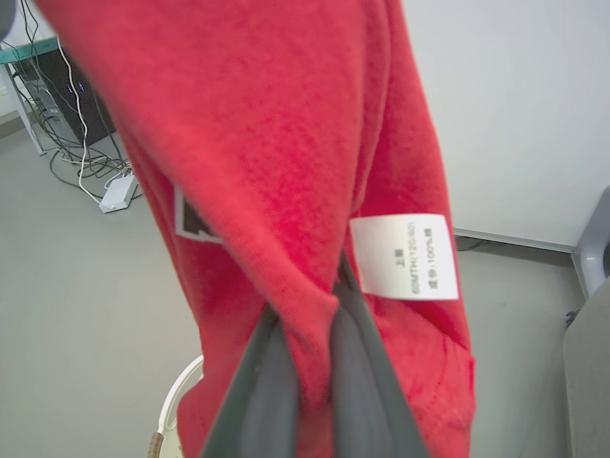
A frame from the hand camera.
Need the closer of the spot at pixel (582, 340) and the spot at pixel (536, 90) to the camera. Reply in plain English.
The spot at pixel (582, 340) is in front.

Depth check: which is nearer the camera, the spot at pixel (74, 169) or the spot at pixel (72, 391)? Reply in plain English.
The spot at pixel (72, 391) sits closer.

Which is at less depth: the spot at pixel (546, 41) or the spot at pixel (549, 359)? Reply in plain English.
I'd say the spot at pixel (546, 41).

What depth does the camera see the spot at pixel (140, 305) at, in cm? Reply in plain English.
Depth: 75.6 cm.

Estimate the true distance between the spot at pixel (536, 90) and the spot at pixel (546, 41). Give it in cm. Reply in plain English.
It comes to 7.2 cm.

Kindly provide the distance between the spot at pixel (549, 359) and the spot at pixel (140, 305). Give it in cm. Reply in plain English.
Around 86.7 cm.

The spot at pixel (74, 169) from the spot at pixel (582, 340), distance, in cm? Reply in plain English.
Approximately 181.0 cm.

